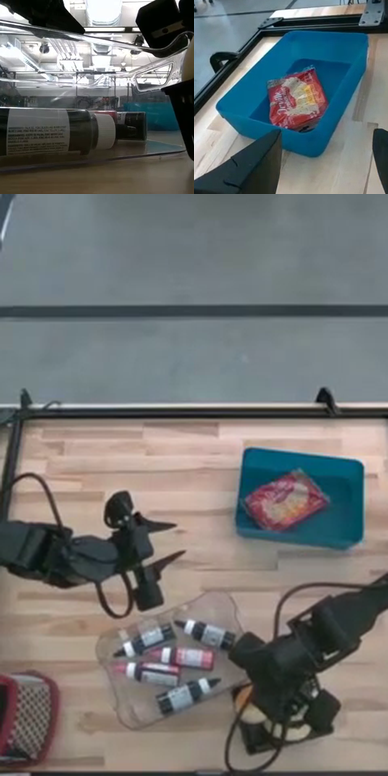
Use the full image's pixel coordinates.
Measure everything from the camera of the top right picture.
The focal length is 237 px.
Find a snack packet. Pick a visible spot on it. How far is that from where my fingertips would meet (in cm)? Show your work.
Where the fingertips would meet: pixel (329, 137), depth ≈ 11.0 cm
Snack packet: pixel (294, 101), depth ≈ 41.1 cm
Forward = object depth - fingertip depth = 41.1 - 11.0 = 30.1 cm
Right of the fingertips ≈ -3.3 cm
Down from the fingertips ≈ -1.0 cm
Distance = sqrt(forward^2 + right^2 + down^2) = sqrt(30.1^2 + (-3.3)^2 + (-1.0)^2) = 30.3 cm
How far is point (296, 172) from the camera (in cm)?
33.6
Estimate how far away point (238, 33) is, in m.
2.859
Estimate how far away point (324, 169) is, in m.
0.329
